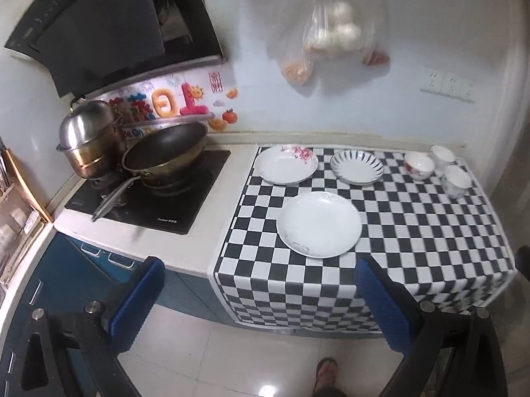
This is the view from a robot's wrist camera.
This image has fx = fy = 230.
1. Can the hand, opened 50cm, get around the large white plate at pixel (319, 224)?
yep
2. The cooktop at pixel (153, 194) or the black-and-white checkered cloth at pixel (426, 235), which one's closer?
Pretty sure it's the black-and-white checkered cloth.
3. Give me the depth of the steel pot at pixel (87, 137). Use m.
Close to 0.693m.
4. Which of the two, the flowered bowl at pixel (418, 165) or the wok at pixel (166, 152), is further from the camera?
The wok is farther.
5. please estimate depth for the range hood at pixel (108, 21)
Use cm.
About 44.4cm.
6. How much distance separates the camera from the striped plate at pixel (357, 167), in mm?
The depth is 752mm.
